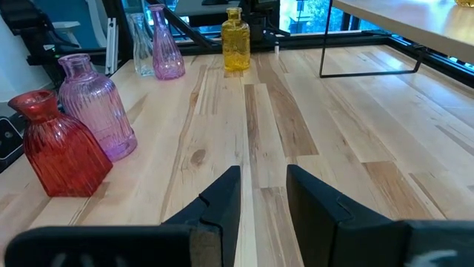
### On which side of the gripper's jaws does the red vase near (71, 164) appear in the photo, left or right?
left

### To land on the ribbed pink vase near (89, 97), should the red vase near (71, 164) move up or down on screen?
up

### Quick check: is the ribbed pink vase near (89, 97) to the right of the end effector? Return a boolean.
false

